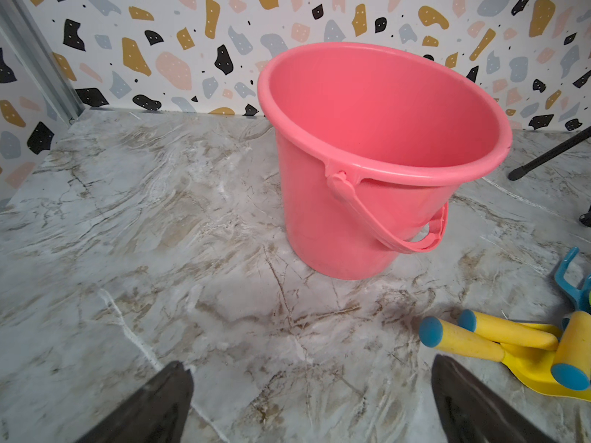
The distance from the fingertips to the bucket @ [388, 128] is 29.3 centimeters.
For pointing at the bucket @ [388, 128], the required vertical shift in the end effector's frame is up.
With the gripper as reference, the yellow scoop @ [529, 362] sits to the right.
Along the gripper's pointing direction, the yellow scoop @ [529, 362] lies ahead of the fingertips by 11.4 centimeters.
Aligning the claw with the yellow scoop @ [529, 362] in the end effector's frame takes 23.2 centimeters to the right and 14.8 centimeters down.
